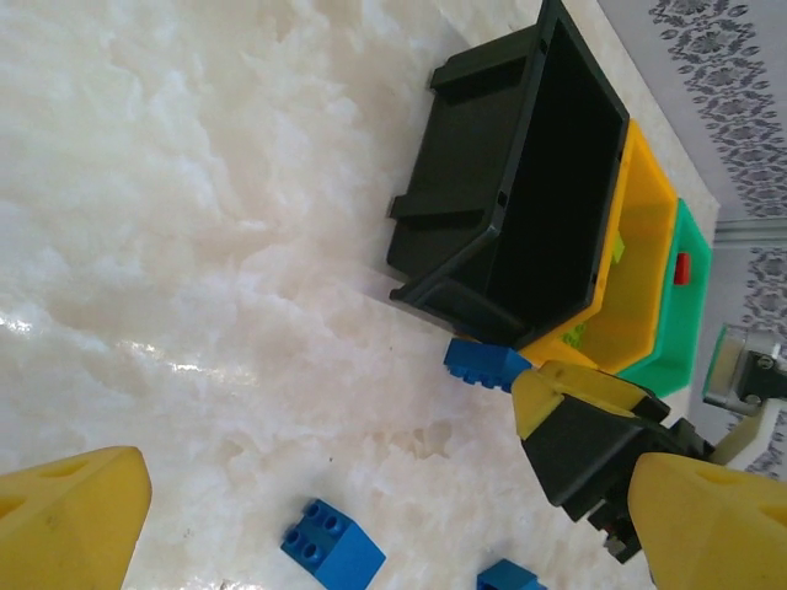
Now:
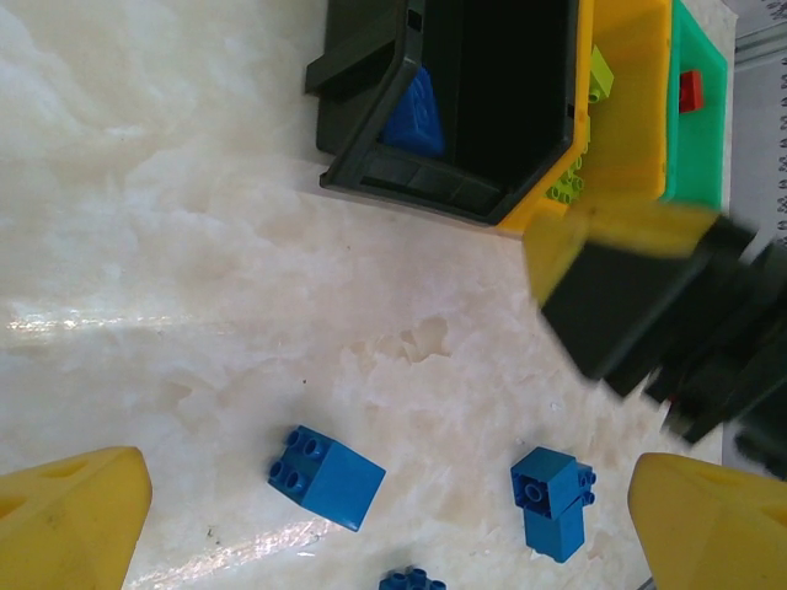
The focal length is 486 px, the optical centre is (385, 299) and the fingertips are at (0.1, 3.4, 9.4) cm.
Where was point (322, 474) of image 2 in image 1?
[337, 551]
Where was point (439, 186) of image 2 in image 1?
[477, 314]
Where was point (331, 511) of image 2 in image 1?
[336, 586]
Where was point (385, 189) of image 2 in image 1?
[437, 311]
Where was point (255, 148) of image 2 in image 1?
[340, 253]
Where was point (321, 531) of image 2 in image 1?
out of view
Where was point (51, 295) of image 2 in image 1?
[161, 348]
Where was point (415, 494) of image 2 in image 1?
[394, 584]
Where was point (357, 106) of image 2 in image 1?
[435, 242]
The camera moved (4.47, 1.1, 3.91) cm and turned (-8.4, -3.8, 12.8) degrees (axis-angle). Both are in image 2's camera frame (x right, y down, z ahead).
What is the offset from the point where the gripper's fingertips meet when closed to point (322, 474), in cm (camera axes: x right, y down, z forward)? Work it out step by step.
Match in image 1: (337, 551)
Lens distortion: small
Without the rotation = (337, 551) rotated by (8.4, 3.8, -12.8) degrees = (417, 467)
Parallax in x = 417 - 322 = 95 px
Pixels from centre = 417 - 385 = 32 px
Depth = (focal length * move right - pixels from centre * move ahead) / parallax = (486 * 4.47 - 32 * 3.91) / 95 = (2172.42 - 125.12) / 95 = 2047.3 / 95 = 21.6 cm
Right of the camera = (x - centre x) * depth / focal length = (322 - 385) * 21.6 / 486 = -2.8 cm
Down from the camera = (y - centre y) * depth / focal length = (474 - 299) * 21.6 / 486 = 7.8 cm
Offset = (right, down, depth) - fingertips = (-2.8, 7.8, 21.6) - (0.1, 3.4, 9.4) = (-2.9, 4.4, 12.2) cm
Between the fingers? no
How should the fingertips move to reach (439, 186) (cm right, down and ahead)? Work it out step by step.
Match in image 1: (477, 314)
Lens distortion: small
Without the rotation = (477, 314) rotated by (8.4, 3.8, -12.8) degrees = (505, 218)
Parallax in x = 505 - 439 = 66 px
Pixels from centre = 505 - 385 = 120 px
Depth = (focal length * move right - pixels from centre * move ahead) / parallax = (486 * 4.47 - 120 * 3.91) / 66 = (2172.42 - 469.2) / 66 = 1703.22 / 66 = 25.8 cm
Right of the camera = (x - centre x) * depth / focal length = (439 - 385) * 25.8 / 486 = 2.9 cm
Down from the camera = (y - centre y) * depth / focal length = (186 - 299) * 25.8 / 486 = -6.0 cm
Offset = (right, down, depth) - fingertips = (2.9, -6.0, 25.8) - (0.1, 3.4, 9.4) = (2.8, -9.4, 16.4) cm
Between the fingers? no
